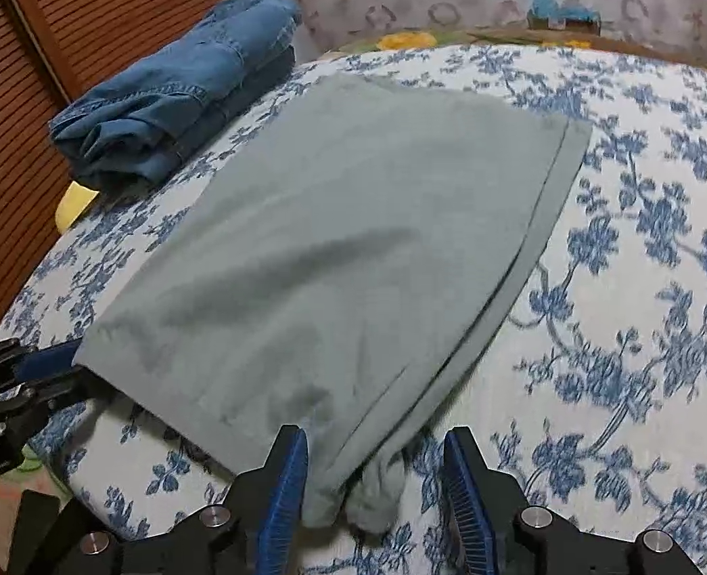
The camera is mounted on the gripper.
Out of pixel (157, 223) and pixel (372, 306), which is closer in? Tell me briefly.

Pixel (372, 306), I think.

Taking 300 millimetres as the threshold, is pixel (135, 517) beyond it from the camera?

no

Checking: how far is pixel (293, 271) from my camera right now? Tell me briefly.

Approximately 192 millimetres.

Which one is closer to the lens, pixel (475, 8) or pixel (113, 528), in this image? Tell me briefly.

Looks like pixel (113, 528).

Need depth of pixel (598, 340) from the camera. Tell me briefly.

I'd say 140 millimetres.

